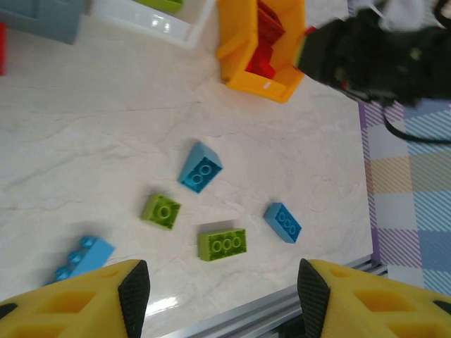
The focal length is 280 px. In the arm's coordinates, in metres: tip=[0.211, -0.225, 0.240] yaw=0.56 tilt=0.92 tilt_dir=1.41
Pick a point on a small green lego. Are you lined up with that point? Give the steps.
Small green lego: pixel (221, 244)
Going straight down, the gripper lands at: (68, 241)
Error right in the picture ≈ 0.169 m
Error up in the picture ≈ -0.011 m
Picture right, in the arm's axes = (cos(yaw), sin(yaw)) = (cos(0.56), sin(0.56)) = (0.847, 0.531)
Picture up, in the arm's axes = (-sin(yaw), cos(yaw)) = (-0.531, 0.847)
Move = error right · picture right + error up · picture up = 0.169 · (0.847, 0.531) + (-0.011) · (-0.531, 0.847) = (0.149, 0.080) m
New position = tip + move = (0.211, -0.225) + (0.149, 0.080) = (0.360, -0.145) m
Length of the move = √(0.149² + 0.080²) = 0.169 m
Lined up (within 0.02 m)? 0.169 ≥ 0.02, so no
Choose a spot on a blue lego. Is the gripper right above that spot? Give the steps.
Blue lego: pixel (277, 216)
Going straight down, the gripper lands at: (68, 241)
Error right in the picture ≈ 0.276 m
Error up in the picture ≈ 0.023 m
Picture right, in the arm's axes = (cos(yaw), sin(yaw)) = (cos(0.56), sin(0.56)) = (0.847, 0.531)
Picture up, in the arm's axes = (-sin(yaw), cos(yaw)) = (-0.531, 0.847)
Move = error right · picture right + error up · picture up = 0.276 · (0.847, 0.531) + 0.023 · (-0.531, 0.847) = (0.222, 0.166) m
New position = tip + move = (0.211, -0.225) + (0.222, 0.166) = (0.433, -0.059) m
Length of the move = √(0.222² + 0.166²) = 0.277 m
Lined up (within 0.02 m)? 0.277 ≥ 0.02, so no
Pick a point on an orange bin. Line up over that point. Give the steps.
Orange bin: pixel (238, 27)
Going straight down, the gripper lands at: (68, 241)
Error right in the picture ≈ 0.169 m
Error up in the picture ≈ 0.271 m
Picture right, in the arm's axes = (cos(yaw), sin(yaw)) = (cos(0.56), sin(0.56)) = (0.847, 0.531)
Picture up, in the arm's axes = (-sin(yaw), cos(yaw)) = (-0.531, 0.847)
Move = error right · picture right + error up · picture up = 0.169 · (0.847, 0.531) + 0.271 · (-0.531, 0.847) = (-0.001, 0.319) m
New position = tip + move = (0.211, -0.225) + (-0.001, 0.319) = (0.210, 0.094) m
Length of the move = √((-0.001)² + 0.319²) = 0.319 m
Already lined up (within 0.02 m)? 0.319 ≥ 0.02, so no
